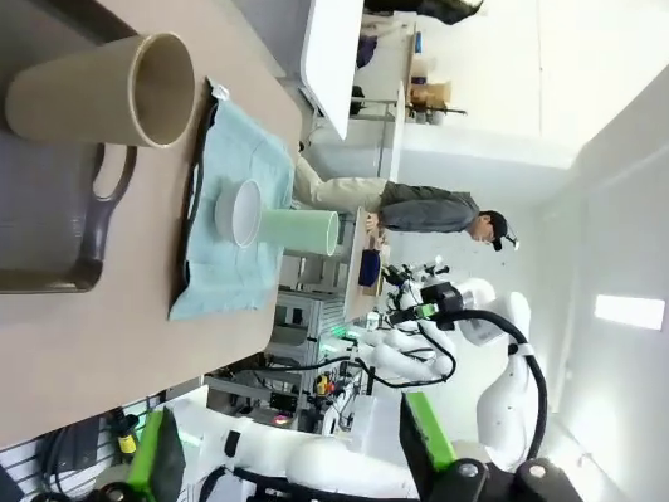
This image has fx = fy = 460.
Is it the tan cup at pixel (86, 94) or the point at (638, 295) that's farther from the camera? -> point at (638, 295)
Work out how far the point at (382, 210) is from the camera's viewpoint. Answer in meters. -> 2.73
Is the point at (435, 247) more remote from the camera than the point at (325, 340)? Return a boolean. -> true
